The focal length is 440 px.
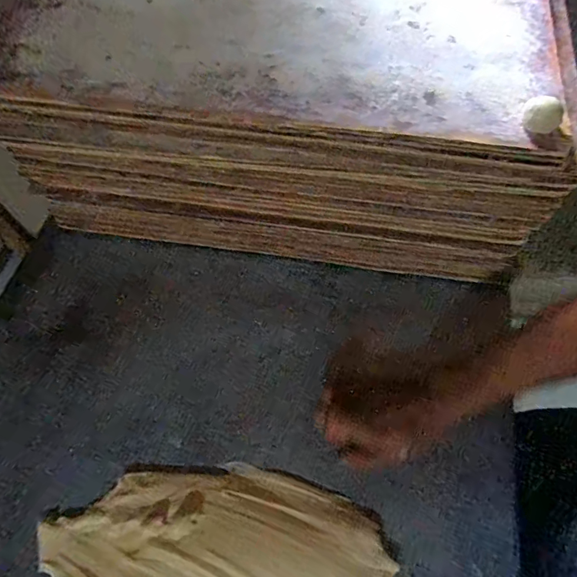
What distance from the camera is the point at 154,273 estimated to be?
57.6cm

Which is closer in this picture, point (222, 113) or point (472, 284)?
point (222, 113)

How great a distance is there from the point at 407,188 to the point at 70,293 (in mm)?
430

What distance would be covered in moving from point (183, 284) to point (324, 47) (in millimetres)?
326

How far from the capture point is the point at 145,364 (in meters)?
0.55

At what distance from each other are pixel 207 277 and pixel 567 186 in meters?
0.41

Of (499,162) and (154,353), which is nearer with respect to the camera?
(499,162)

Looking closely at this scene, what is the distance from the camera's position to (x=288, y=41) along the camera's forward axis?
1.466 feet

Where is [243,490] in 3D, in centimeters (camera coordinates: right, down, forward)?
(-4.4, 19.8, 44.7)

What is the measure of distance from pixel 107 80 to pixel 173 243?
0.21 m

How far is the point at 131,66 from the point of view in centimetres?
44.6

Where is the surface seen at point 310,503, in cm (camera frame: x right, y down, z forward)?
(2.2, 20.7, 43.7)

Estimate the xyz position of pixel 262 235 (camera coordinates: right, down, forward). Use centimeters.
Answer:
(-3.2, -6.7, 55.1)

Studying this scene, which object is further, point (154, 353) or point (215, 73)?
point (154, 353)

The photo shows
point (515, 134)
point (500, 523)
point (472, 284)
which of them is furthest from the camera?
point (472, 284)

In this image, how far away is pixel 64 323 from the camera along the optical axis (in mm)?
554

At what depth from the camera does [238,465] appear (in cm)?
46.8

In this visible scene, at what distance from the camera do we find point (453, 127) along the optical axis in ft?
1.24

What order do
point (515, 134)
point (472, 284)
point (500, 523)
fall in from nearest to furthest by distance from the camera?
point (515, 134)
point (500, 523)
point (472, 284)

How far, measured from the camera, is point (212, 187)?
1.629ft

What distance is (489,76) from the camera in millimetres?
403

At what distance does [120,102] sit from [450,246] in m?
0.39

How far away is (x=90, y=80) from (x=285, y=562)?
49.6 centimetres
